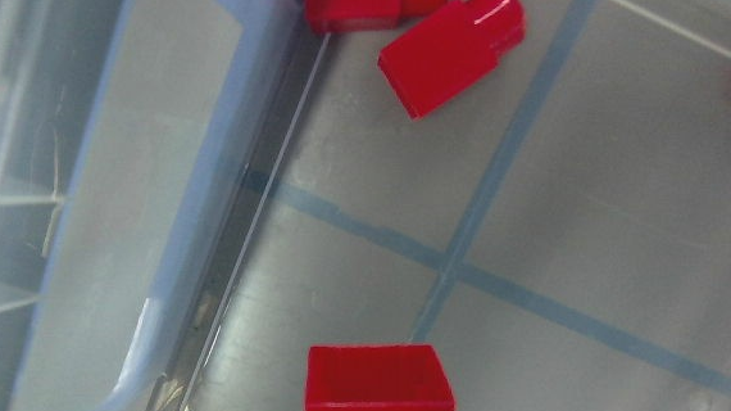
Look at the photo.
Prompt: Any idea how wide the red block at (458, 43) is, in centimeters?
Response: About 3.0 cm, judging by the image.

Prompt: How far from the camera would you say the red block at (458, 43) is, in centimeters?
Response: Looks like 23.1 cm.

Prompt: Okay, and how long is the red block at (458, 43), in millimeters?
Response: around 58 mm

